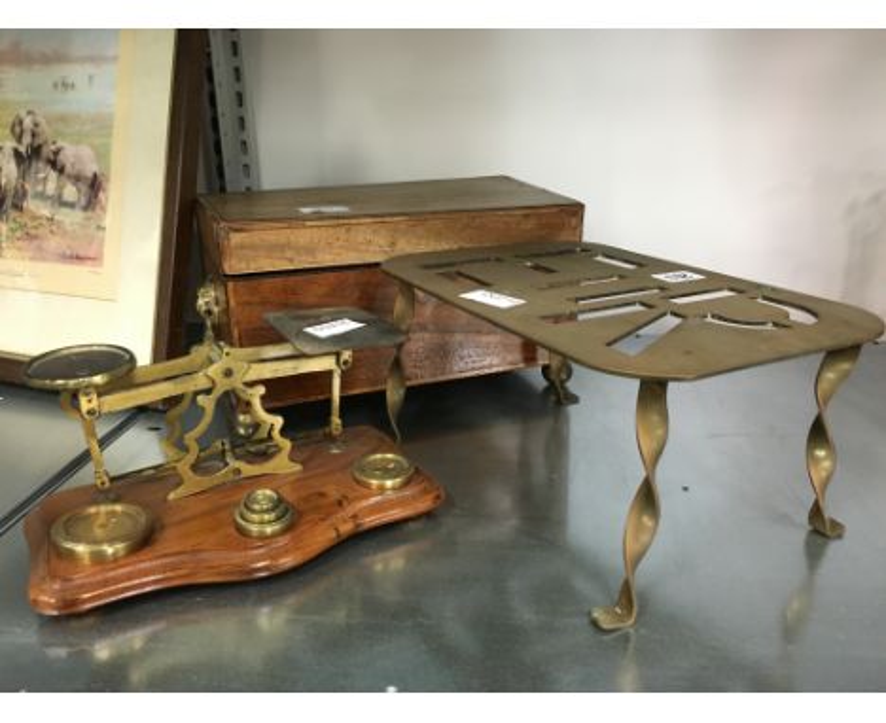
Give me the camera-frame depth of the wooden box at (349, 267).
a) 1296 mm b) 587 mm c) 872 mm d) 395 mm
c
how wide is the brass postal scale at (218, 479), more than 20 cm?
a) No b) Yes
b
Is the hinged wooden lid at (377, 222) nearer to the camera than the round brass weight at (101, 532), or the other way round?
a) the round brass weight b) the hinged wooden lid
a
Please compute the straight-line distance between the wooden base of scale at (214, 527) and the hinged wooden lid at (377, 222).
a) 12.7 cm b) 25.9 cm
b
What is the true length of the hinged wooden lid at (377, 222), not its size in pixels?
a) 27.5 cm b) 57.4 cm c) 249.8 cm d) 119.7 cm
a
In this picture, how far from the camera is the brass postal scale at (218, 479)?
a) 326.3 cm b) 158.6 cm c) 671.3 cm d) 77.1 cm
d
